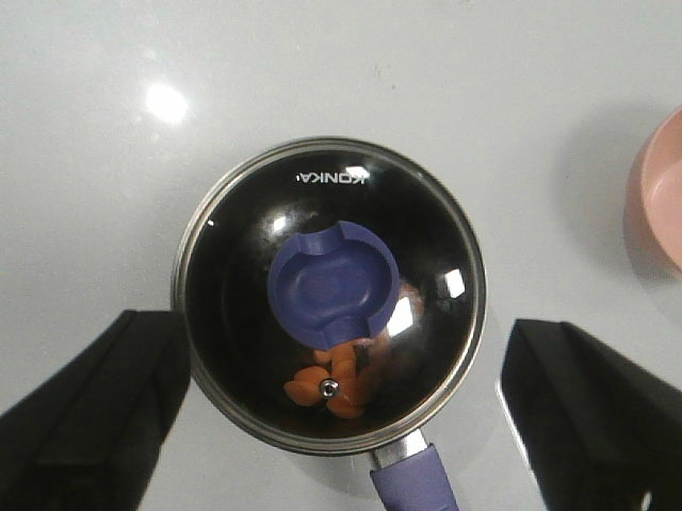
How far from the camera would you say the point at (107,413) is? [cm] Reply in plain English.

It's about 8 cm away.

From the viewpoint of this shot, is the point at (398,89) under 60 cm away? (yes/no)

yes

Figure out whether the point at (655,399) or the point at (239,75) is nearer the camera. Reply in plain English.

The nearer one is the point at (655,399).

